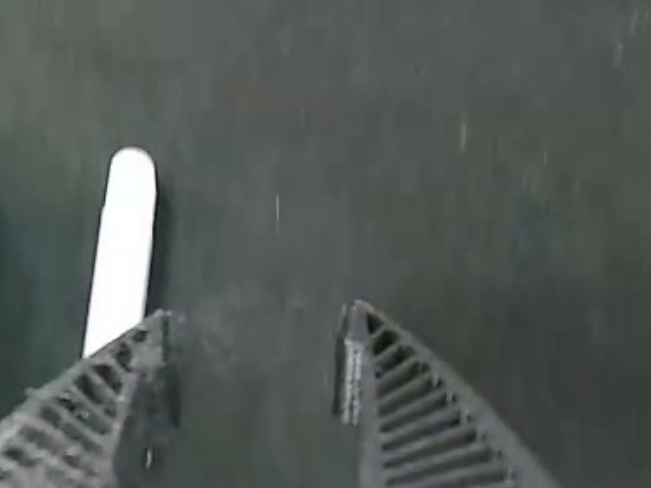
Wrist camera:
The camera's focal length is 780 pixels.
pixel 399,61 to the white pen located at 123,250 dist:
8.7 centimetres
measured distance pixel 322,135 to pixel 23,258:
8.5 centimetres
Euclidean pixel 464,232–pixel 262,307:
5.3 centimetres
